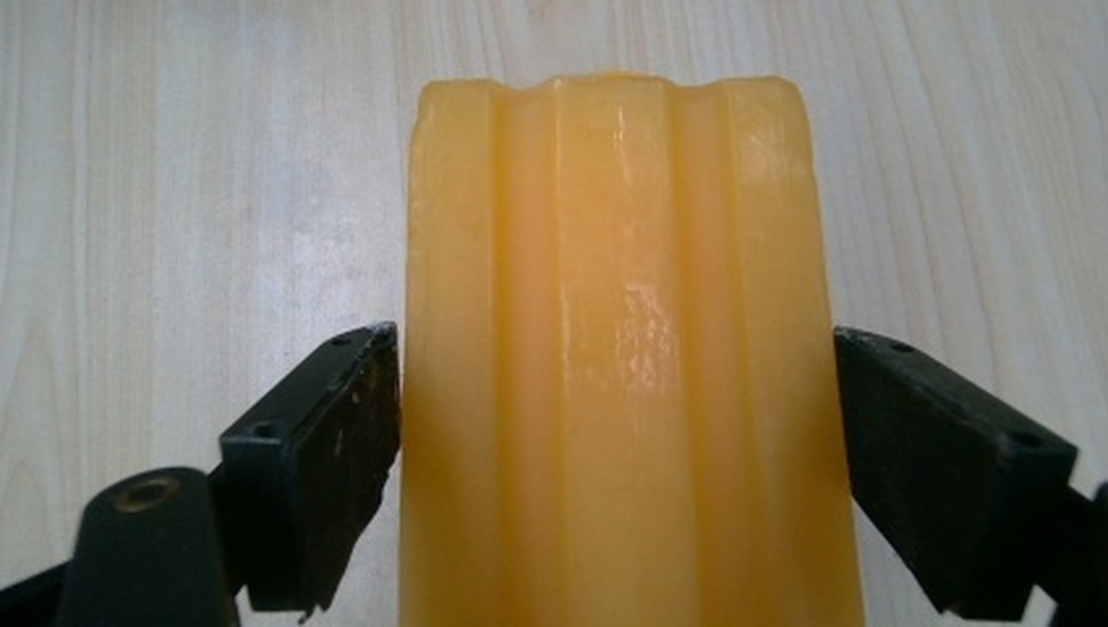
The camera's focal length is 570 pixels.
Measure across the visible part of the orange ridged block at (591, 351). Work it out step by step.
Actual size: about 6.1 cm
Edges: (406, 351), (832, 351)
Size in pixels = 832 - 406 = 426 px
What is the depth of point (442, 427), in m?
0.079
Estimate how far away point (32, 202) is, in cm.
19.0
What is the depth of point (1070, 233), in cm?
18.7
